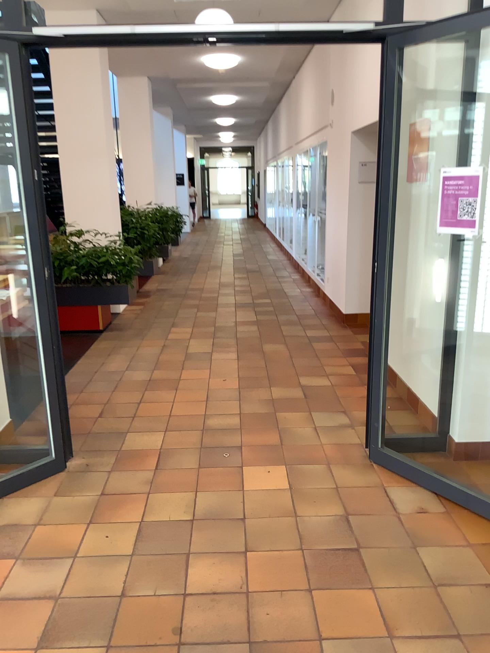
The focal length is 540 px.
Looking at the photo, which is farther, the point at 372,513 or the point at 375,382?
the point at 375,382

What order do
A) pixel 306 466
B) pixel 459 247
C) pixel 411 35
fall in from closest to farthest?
pixel 411 35
pixel 459 247
pixel 306 466

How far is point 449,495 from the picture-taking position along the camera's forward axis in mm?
2734

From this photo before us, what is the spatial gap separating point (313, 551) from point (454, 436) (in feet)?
4.28

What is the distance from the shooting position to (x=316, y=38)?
9.05ft

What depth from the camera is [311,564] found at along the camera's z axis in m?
2.32

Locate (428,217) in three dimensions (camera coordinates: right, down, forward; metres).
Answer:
(1.29, -0.71, 3.79)

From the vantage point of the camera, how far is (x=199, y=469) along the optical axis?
310 centimetres

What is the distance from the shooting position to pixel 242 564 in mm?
2324

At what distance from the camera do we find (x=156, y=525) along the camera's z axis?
260 centimetres

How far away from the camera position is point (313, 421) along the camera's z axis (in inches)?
146

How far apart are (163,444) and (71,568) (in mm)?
1142

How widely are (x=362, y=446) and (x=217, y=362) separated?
1.85m

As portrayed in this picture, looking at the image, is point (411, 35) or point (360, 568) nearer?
point (360, 568)

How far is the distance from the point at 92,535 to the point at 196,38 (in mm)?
2472

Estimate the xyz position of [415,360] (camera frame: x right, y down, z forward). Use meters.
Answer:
(1.26, 0.30, 3.99)

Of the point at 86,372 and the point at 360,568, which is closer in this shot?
the point at 360,568

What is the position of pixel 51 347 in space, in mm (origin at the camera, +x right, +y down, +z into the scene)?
(-1106, 158, 3115)

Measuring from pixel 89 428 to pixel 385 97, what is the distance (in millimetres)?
2701

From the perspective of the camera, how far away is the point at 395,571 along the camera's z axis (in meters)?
2.27

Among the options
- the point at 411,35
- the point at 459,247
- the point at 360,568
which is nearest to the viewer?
the point at 360,568

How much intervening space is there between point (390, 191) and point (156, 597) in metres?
2.36

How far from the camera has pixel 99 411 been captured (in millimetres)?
3896
